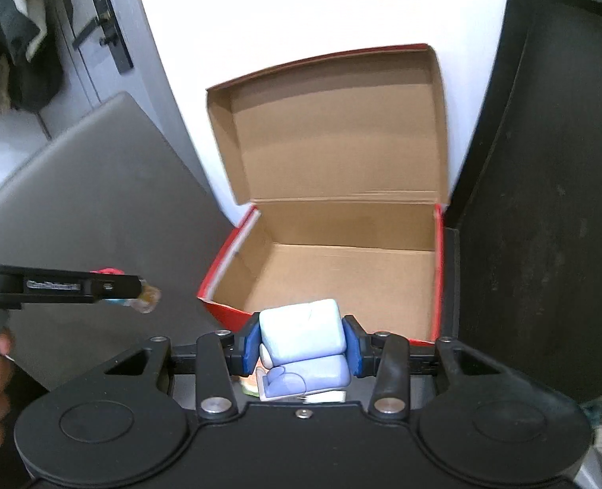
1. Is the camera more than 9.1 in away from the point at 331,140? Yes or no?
yes
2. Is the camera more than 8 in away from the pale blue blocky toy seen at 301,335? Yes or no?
no
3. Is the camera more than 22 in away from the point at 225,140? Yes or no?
no
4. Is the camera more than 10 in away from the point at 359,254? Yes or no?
yes
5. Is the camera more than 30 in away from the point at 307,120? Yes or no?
no
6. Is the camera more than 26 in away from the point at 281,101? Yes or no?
no
